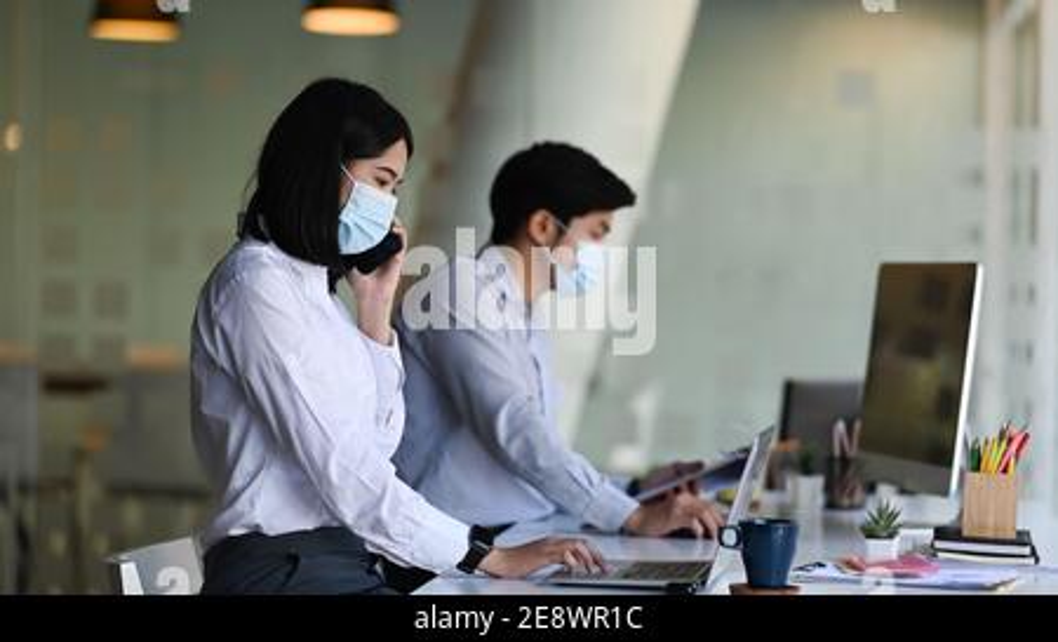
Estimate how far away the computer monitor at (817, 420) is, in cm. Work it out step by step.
Endpoints: (779, 415), (859, 415)
Physical span ≈ 21.6 cm
Apparent span = 859 − 779 = 80 px
Focal length ≈ 3180 px
Depth = focal length × physical span / apparent span = 3180 × 21.6 / 80 = 858.6 cm
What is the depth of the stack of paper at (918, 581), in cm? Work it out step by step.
Endpoints: (792, 569), (1017, 581)
Physical span ≈ 35.4 cm
Apparent span = √((1017 − 792)² + (581 − 569)²) = 225 px
Depth = focal length × physical span / apparent span = 3180 × 35.4 / 225 = 500.3 cm
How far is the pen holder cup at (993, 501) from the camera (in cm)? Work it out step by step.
Endpoints: (989, 473), (989, 539)
Physical span ≈ 11.2 cm
Apparent span = 539 − 473 = 66 px
Depth = focal length × physical span / apparent span = 3180 × 11.2 / 66 = 539.6 cm
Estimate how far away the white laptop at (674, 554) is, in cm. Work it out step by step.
Endpoints: (545, 583), (775, 441)
Physical span ≈ 43.2 cm
Apparent span = √((775 − 545)² + (583 − 441)²) = 270 px
Depth = focal length × physical span / apparent span = 3180 × 43.2 / 270 = 508.8 cm
